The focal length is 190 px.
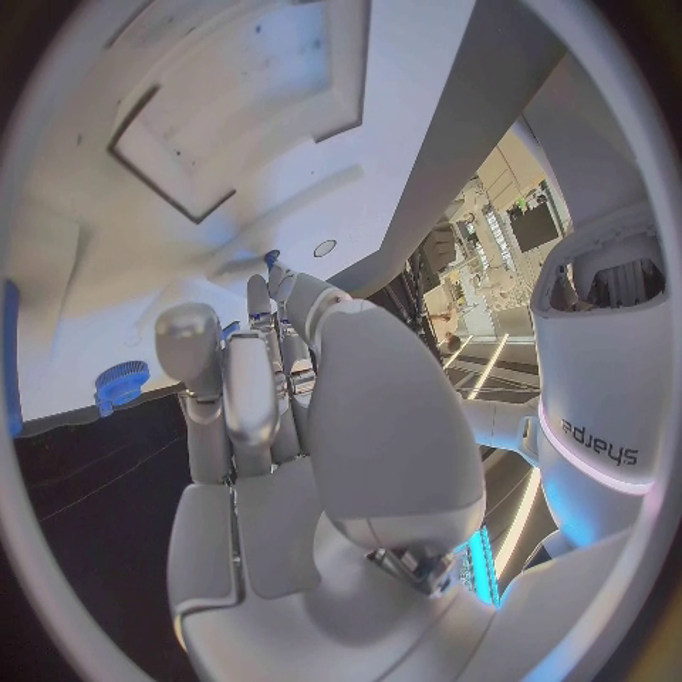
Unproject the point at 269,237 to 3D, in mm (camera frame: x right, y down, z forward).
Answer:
(-42, -53, 113)

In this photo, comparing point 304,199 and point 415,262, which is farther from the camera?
point 415,262

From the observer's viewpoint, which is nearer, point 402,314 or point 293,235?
point 293,235

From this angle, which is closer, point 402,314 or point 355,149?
point 355,149

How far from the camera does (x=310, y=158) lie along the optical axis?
0.076 metres

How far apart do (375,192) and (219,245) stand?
0.376 feet

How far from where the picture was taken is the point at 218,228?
83 mm

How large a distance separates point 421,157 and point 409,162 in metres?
0.011

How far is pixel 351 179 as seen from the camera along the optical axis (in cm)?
10.4

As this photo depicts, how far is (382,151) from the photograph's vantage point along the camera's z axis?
9.2cm

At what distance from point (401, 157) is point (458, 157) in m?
0.085

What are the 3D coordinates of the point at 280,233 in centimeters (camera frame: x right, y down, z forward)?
(-3.5, -5.5, 11.5)

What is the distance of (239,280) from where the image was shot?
135mm

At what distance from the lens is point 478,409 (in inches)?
15.49

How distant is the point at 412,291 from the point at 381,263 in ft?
1.479

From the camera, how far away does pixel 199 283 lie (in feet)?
0.359

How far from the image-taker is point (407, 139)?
3.56 inches

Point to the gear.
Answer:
(121, 381)
